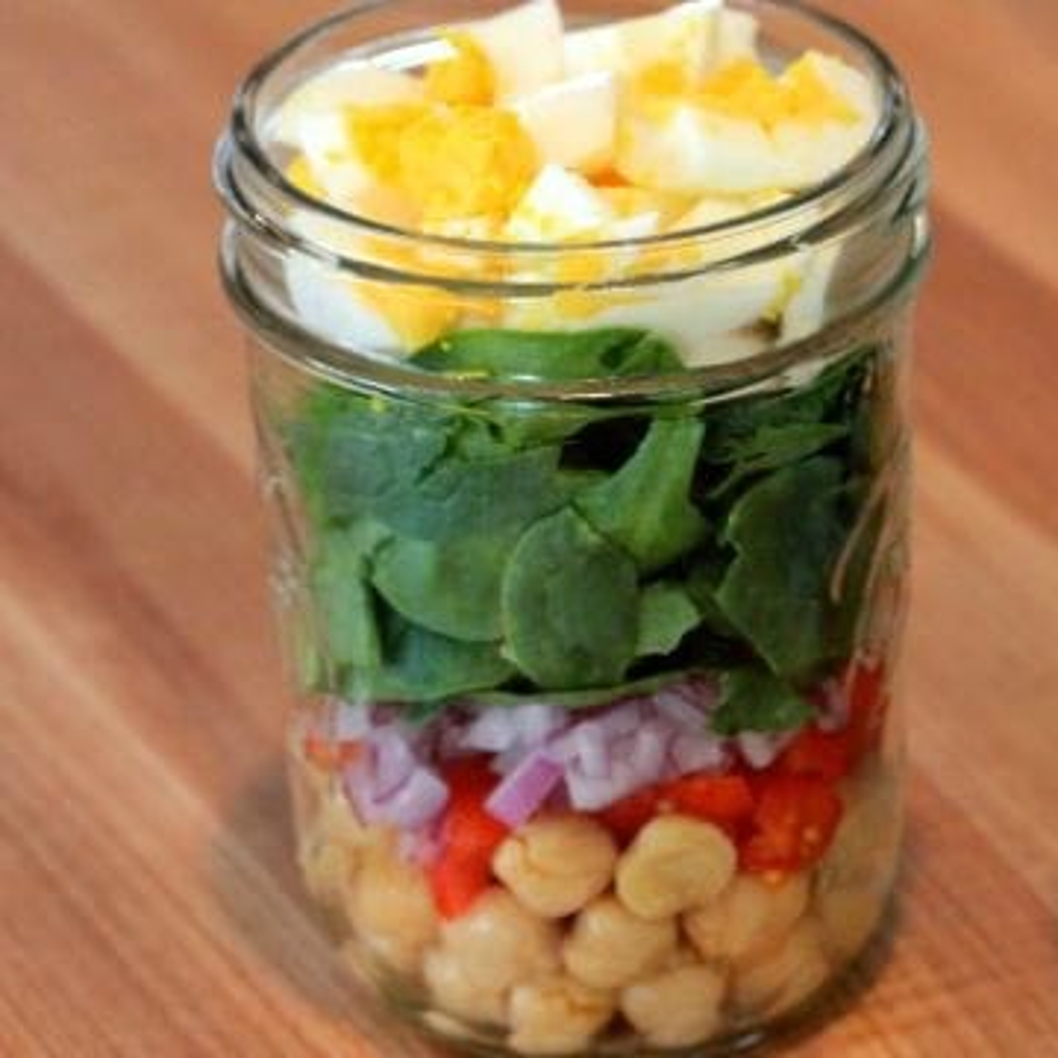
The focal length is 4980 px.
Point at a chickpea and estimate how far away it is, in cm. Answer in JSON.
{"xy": [392, 912], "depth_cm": 61.5}
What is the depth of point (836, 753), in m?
0.62
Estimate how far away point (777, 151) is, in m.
0.59
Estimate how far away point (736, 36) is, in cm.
62.4
